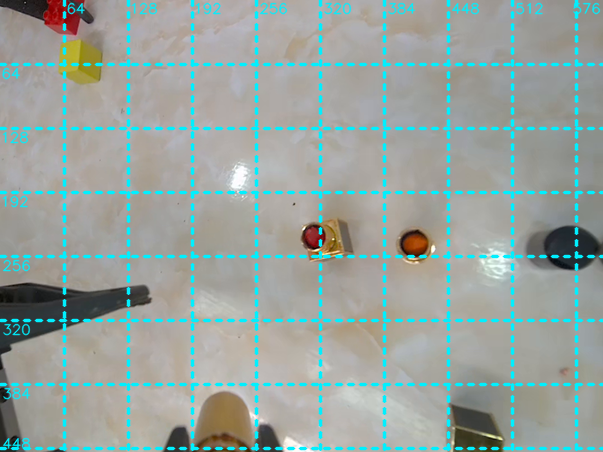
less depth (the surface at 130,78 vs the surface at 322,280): The surface at 322,280.
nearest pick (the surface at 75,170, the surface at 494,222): The surface at 494,222.
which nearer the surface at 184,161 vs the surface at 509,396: The surface at 509,396.
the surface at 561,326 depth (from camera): 9.6 inches.
